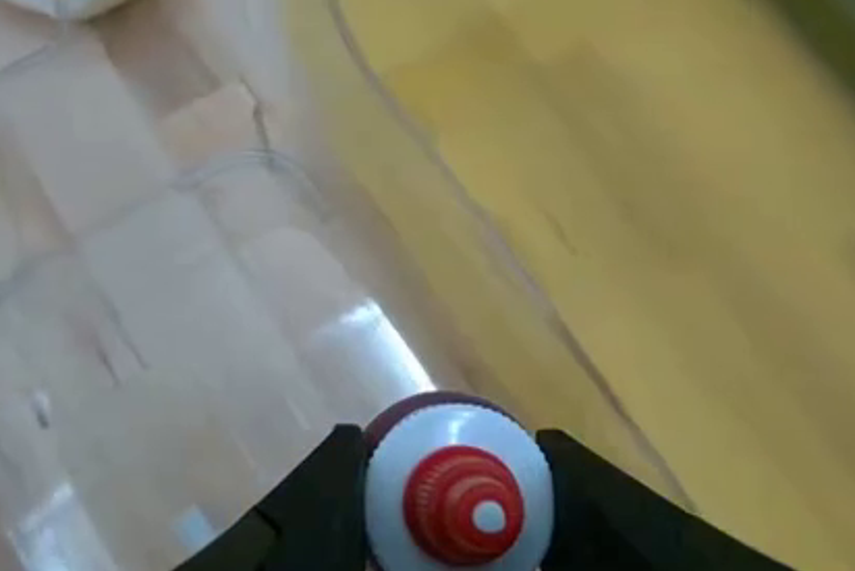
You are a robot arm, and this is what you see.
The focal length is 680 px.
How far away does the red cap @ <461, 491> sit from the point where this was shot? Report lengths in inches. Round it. 3 inches
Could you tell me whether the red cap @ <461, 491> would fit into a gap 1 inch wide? yes
